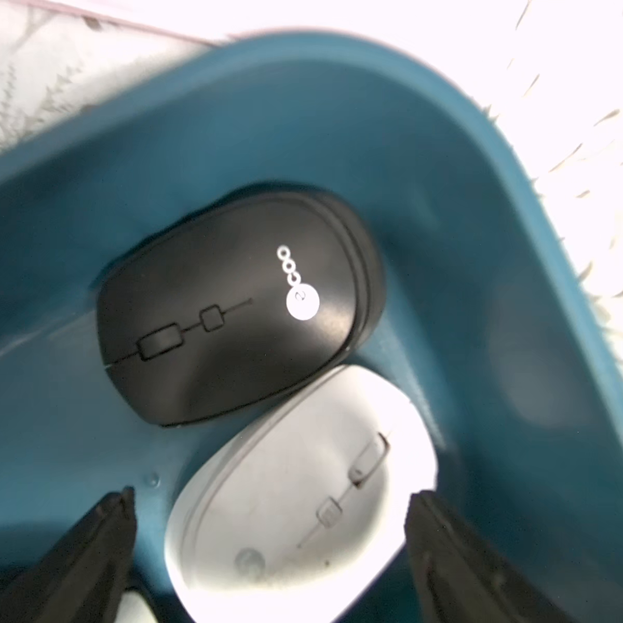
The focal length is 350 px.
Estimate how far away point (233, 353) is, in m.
0.10
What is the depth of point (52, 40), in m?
0.13
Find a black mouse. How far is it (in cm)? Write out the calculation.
Location: (240, 303)
Edges: (109, 376), (369, 233)
Size in pixels = sqrt((369 - 109)**2 + (376 - 233)**2) = 297 px
True size ~ 9.1 cm
Distance = focal length * true size / size in pixels = 350 * 9.1 / 297 = 10.7 cm
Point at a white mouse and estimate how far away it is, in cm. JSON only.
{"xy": [284, 533], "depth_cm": 9.9}
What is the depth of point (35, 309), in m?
0.12
